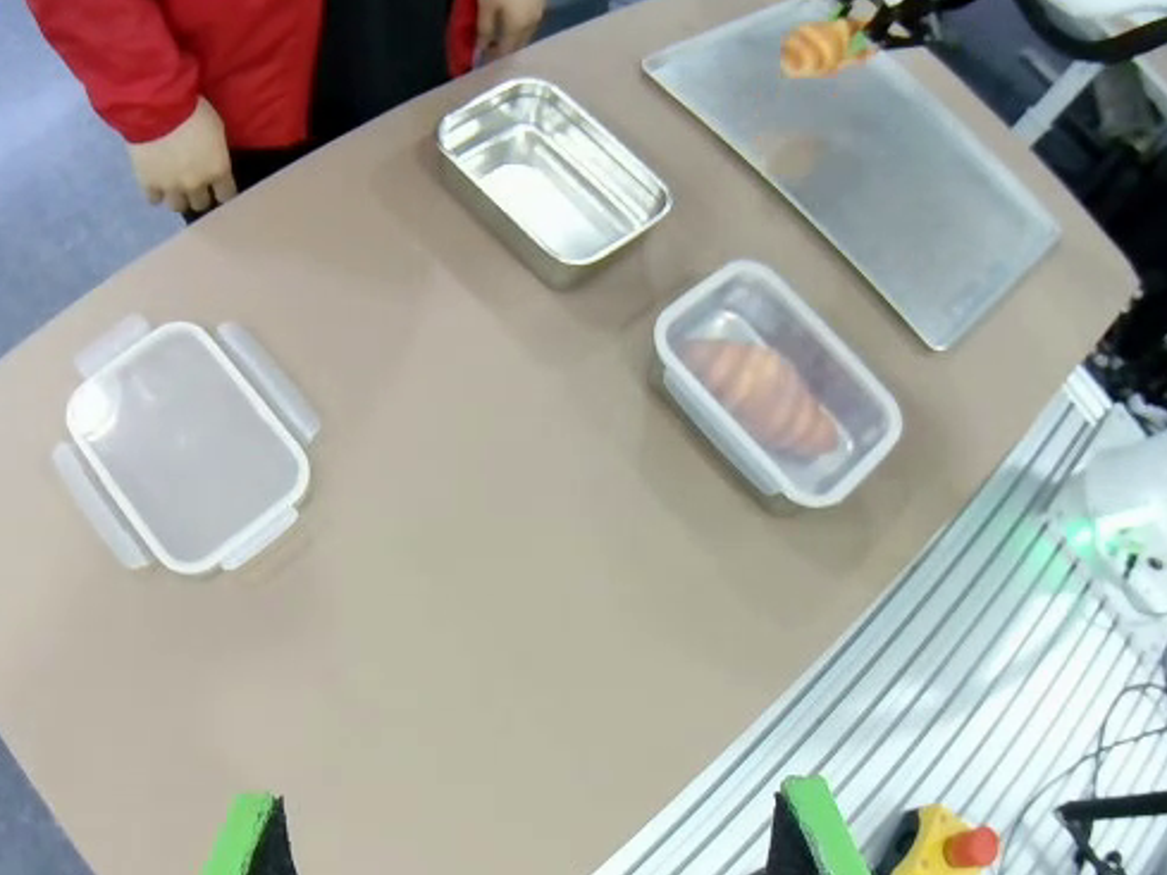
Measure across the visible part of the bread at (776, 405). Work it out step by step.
Physical span ≈ 12.6 cm
Edge pixels: (716, 341), (822, 454)
Apparent span = √((822 - 716)² + (454 - 341)²) = 155 px
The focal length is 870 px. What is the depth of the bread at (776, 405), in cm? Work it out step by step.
Depth = focal length · physical span / apparent span = 870 · 12.6 / 155 = 70.7 cm
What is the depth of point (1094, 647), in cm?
84.3
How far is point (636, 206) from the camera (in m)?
0.69
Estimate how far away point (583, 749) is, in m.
0.59
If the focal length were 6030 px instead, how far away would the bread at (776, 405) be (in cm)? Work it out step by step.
Depth = focal length · physical span / apparent span = 6030 · 12.6 / 155 = 490.2 cm
